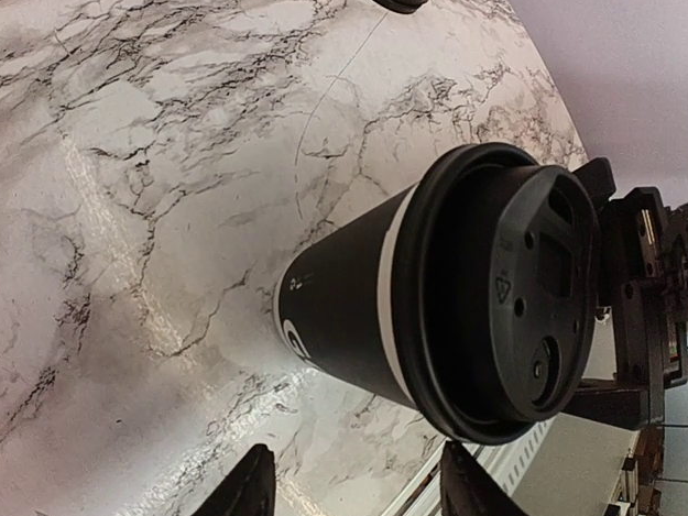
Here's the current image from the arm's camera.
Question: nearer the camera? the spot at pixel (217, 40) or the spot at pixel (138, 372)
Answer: the spot at pixel (138, 372)

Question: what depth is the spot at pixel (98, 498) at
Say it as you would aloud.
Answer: eleven centimetres

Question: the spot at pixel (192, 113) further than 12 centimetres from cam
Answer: yes

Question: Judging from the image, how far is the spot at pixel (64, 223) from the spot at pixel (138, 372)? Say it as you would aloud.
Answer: seven centimetres

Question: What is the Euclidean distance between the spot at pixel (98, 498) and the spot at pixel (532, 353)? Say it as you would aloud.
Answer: eighteen centimetres

